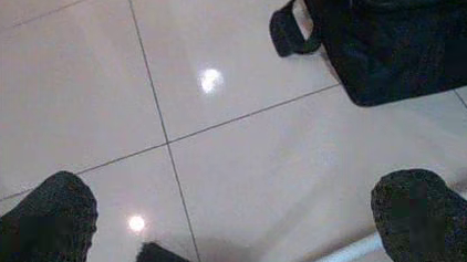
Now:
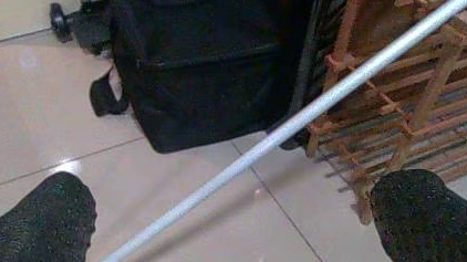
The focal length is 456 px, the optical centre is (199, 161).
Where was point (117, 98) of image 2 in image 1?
[305, 35]
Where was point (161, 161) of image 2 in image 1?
[362, 117]
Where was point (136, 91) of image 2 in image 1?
[341, 33]
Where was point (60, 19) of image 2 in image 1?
out of view
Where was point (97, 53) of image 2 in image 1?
out of view
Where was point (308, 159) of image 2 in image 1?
out of view
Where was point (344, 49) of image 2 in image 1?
out of view
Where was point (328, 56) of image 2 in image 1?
out of view
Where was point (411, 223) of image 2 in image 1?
on the gripper
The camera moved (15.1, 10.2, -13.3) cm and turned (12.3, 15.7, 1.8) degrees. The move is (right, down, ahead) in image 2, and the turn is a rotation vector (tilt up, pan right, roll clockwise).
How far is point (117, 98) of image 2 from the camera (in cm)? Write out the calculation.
Same point in image 1: (305, 35)
Lens distortion: small
Corrected for the turn = (305, 35) rotated by (-12.3, -15.7, -1.8) degrees = (174, 137)
Parallax in x = 174 - 117 = 57 px
Pixels from centre = 174 - 199 = -25 px
Depth = (focal length × move right - pixels from centre × move ahead) / parallax = (456 × 15.1 - (-25) × (-13.3)) / 57 = (6885.6 - 332.5) / 57 = 6553.1 / 57 = 115.0 cm
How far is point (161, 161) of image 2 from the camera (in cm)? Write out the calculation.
Same point in image 1: (362, 117)
Lens distortion: small
Corrected for the turn = (362, 117) rotated by (-12.3, -15.7, -1.8) degrees = (231, 213)
Parallax in x = 231 - 161 = 70 px
Pixels from centre = 231 - 199 = 32 px
Depth = (focal length × move right - pixels from centre × move ahead) / parallax = (456 × 15.1 - 32 × (-13.3)) / 70 = (6885.6 - (-425.6)) / 70 = 7311.2 / 70 = 104.4 cm
